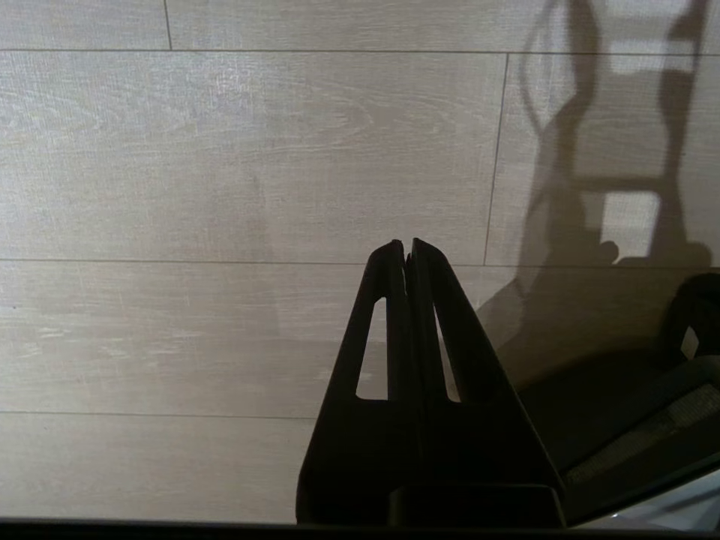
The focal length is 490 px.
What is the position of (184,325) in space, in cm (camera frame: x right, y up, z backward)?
(-18.5, -5.8, -52.0)

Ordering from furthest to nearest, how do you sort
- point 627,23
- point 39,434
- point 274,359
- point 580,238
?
1. point 39,434
2. point 274,359
3. point 580,238
4. point 627,23

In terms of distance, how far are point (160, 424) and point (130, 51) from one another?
1.326 feet

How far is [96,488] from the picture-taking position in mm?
628

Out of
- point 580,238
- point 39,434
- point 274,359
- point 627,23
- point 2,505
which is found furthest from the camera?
point 2,505

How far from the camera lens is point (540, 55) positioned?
40.8 cm

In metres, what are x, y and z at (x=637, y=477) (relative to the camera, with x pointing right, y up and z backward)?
(0.171, -0.127, -0.297)

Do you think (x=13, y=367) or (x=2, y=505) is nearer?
(x=13, y=367)

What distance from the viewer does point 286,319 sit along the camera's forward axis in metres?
0.513

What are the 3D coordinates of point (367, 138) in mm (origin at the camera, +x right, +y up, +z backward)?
(7, 118, -439)

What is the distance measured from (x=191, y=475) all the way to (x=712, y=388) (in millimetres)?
560

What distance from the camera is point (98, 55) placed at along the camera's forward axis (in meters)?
0.418

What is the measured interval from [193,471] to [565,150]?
0.556m

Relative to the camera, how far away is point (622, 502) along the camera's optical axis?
29.6 centimetres

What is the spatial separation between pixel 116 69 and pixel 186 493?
500 mm

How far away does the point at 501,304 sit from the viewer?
0.499m

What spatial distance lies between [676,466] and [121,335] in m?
0.508

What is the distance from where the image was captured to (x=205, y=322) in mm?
518

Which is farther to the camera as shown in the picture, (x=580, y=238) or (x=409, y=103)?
(x=580, y=238)

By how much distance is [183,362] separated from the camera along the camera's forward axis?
0.540 metres

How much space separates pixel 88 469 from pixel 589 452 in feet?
1.925

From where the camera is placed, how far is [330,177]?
0.454 meters
